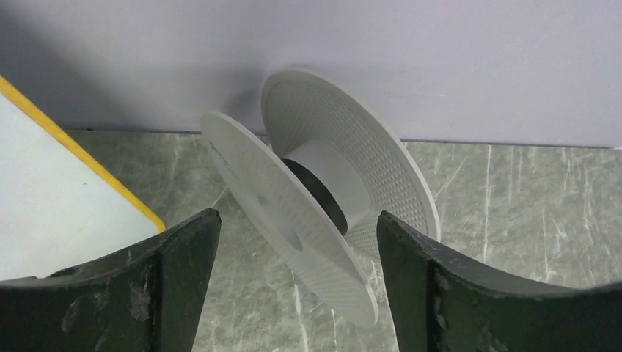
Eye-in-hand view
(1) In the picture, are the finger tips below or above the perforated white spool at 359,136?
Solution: below
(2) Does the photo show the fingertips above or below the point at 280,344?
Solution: above
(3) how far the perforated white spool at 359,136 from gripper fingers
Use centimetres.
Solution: 8.4
